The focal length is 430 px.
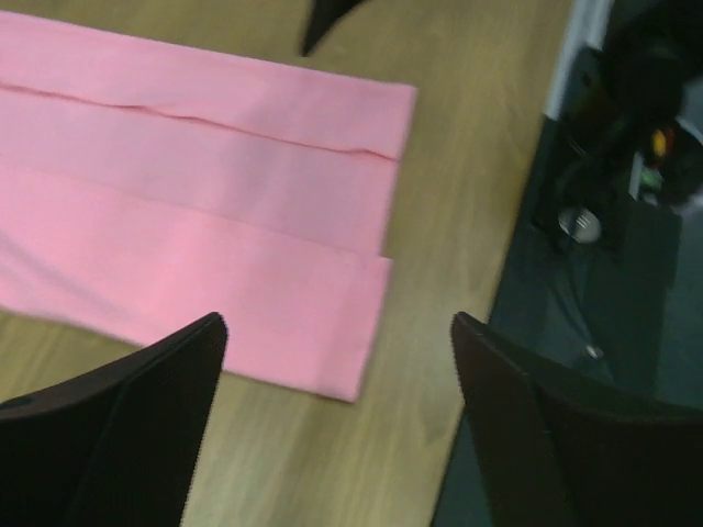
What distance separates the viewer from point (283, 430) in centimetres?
28.0

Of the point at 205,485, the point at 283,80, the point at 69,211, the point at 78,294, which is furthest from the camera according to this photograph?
the point at 283,80

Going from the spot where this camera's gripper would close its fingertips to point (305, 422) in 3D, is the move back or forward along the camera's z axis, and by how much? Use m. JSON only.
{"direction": "forward", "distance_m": 0.133}

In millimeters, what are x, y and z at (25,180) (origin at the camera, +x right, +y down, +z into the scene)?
(-257, -70, 332)

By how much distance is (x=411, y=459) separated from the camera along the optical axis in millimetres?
278

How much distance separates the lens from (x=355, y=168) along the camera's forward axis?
0.349 metres

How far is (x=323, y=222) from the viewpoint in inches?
13.04

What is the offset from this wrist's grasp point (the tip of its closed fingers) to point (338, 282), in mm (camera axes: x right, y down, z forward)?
(-6, -7, 166)

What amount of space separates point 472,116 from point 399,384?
23.7cm

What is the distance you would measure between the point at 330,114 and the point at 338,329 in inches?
7.31

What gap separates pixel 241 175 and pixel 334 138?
0.271 ft

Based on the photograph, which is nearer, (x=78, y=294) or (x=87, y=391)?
(x=87, y=391)

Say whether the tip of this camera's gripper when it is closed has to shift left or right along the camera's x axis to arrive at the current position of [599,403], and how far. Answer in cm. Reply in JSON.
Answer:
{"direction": "right", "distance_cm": 4.7}

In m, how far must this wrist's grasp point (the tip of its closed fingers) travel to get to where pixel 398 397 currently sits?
0.161

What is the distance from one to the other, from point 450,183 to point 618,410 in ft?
0.983

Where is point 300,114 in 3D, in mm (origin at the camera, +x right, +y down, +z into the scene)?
(-46, -132, 365)

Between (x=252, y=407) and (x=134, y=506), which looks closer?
(x=134, y=506)

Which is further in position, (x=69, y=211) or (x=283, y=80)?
(x=283, y=80)

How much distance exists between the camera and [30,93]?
1.179ft

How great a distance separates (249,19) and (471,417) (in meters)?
0.413

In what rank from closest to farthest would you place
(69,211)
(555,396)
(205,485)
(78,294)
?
(555,396) < (205,485) < (78,294) < (69,211)

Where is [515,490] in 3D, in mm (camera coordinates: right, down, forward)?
(33, 45, 88)

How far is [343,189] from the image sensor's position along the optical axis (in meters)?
0.342

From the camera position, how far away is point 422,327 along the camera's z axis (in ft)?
1.008

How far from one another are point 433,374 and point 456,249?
97 millimetres

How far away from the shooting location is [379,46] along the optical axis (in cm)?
39.4

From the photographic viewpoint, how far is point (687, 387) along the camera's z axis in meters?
0.296
